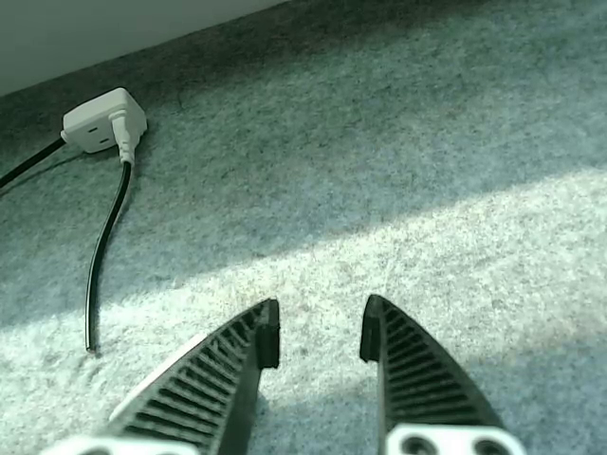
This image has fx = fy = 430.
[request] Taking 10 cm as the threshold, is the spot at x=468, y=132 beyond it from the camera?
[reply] yes
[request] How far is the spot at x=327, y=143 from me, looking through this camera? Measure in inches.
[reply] 9.7
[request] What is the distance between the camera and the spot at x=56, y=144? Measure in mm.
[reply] 311
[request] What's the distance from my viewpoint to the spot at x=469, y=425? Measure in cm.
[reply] 8.2
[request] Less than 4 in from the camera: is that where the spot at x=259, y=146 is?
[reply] no
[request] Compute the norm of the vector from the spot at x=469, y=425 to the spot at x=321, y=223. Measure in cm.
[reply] 14.1
